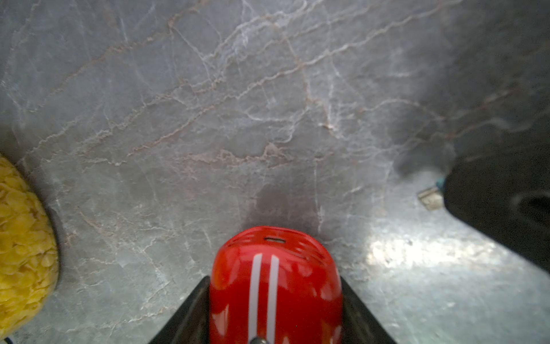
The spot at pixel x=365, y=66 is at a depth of 2.9 inches.
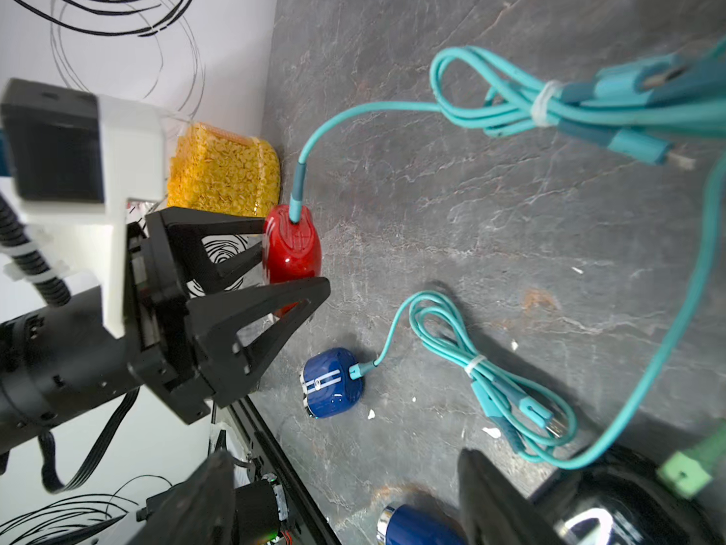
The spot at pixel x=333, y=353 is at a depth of 12.2 inches.
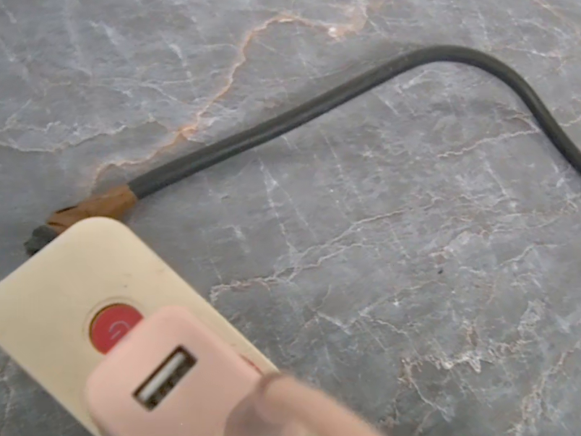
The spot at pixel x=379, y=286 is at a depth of 7.8 inches.
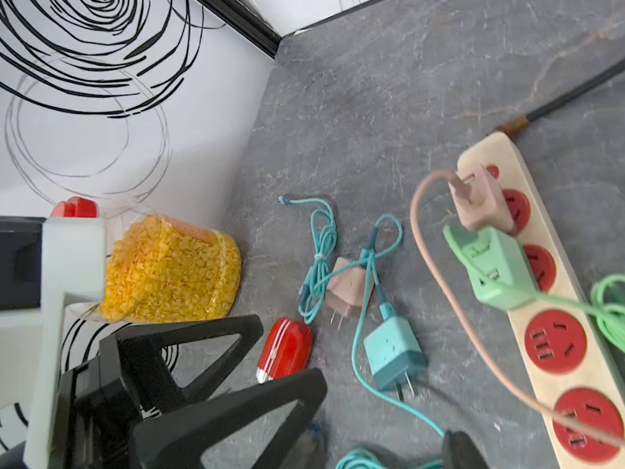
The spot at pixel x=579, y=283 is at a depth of 9.5 inches.
